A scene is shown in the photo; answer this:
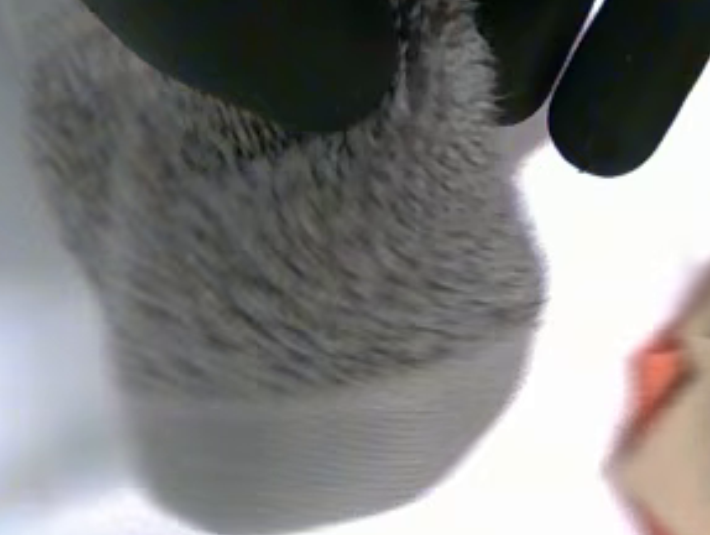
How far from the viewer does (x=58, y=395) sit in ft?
0.823

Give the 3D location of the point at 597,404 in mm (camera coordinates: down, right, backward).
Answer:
(52, 93, -368)

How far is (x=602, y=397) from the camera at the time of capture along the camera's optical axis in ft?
1.216

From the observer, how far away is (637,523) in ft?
1.244

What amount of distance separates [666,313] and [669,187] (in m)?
0.054

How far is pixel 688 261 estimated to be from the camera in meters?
0.408

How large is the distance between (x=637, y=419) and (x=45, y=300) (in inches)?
8.90

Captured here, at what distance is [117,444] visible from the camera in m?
0.260

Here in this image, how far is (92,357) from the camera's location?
0.255 meters

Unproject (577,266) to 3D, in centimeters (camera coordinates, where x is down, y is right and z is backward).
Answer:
(0.0, 8.5, -36.5)

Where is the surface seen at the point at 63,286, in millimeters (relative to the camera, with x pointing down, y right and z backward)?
(4, -71, -252)

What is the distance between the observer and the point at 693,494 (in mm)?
328

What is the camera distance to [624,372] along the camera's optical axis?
378 millimetres

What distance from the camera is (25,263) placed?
24.7cm
